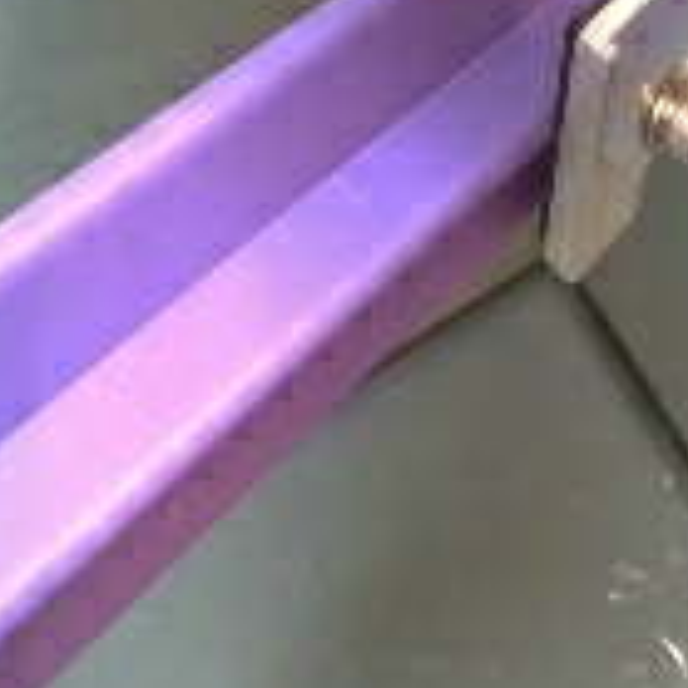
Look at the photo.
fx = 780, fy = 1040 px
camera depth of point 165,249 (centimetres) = 11.2
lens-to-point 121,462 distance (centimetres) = 10.4
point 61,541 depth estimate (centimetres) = 10.0
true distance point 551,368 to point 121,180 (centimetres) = 24.4
